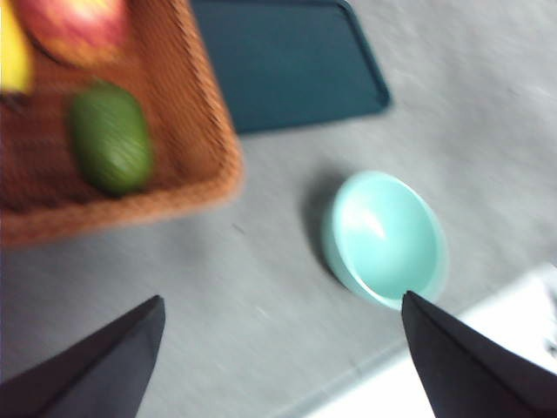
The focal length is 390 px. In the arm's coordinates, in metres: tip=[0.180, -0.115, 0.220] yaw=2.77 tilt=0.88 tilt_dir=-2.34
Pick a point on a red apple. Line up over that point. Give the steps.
Red apple: at (83, 32)
Spot straight below the gripper: (171, 355)
Error right in the picture ~ -0.095 m
Error up in the picture ~ 0.203 m
Picture right, in the arm's axes = (cos(yaw), sin(yaw)) = (cos(2.77), sin(2.77)) = (-0.932, 0.363)
Picture up, in the arm's axes = (-sin(yaw), cos(yaw)) = (-0.363, -0.932)
Move = error right * picture right + error up * picture up = -0.095 * (-0.932, 0.363) + 0.203 * (-0.363, -0.932) = (0.015, -0.224) m
Target = tip + move = (0.180, -0.115) + (0.015, -0.224) = (0.195, -0.339) m
Length of the move = sqrt(0.015**2 + (-0.224)**2) = 0.225 m
Lined up before moving (within 0.02 m)? 0.225 >= 0.02, so no
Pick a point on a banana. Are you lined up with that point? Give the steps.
Banana: at (16, 57)
Spot straight below the gripper: (171, 355)
Error right in the picture ~ -0.131 m
Error up in the picture ~ 0.177 m
Picture right, in the arm's axes = (cos(yaw), sin(yaw)) = (cos(2.77), sin(2.77)) = (-0.932, 0.363)
Picture up, in the arm's axes = (-sin(yaw), cos(yaw)) = (-0.363, -0.932)
Move = error right * picture right + error up * picture up = -0.131 * (-0.932, 0.363) + 0.177 * (-0.363, -0.932) = (0.058, -0.213) m
Target = tip + move = (0.180, -0.115) + (0.058, -0.213) = (0.238, -0.328) m
Length of the move = sqrt(0.058**2 + (-0.213)**2) = 0.221 m
Lined up (within 0.02 m)? 0.221 >= 0.02, so no
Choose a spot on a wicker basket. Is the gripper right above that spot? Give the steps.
Wicker basket: at (192, 141)
Spot straight below the gripper: (171, 355)
Error right in the picture ~ -0.009 m, after correcting for the viewing angle (in raw pixels, the point is right of the landing spot)
Error up in the picture ~ 0.158 m
Picture right, in the arm's axes = (cos(yaw), sin(yaw)) = (cos(2.77), sin(2.77)) = (-0.932, 0.363)
Picture up, in the arm's axes = (-sin(yaw), cos(yaw)) = (-0.363, -0.932)
Move = error right * picture right + error up * picture up = -0.009 * (-0.932, 0.363) + 0.158 * (-0.363, -0.932) = (-0.049, -0.151) m
Target = tip + move = (0.180, -0.115) + (-0.049, -0.151) = (0.131, -0.266) m
Length of the move = sqrt((-0.049)**2 + (-0.151)**2) = 0.159 m
Lined up (within 0.02 m)? 0.159 >= 0.02, so no
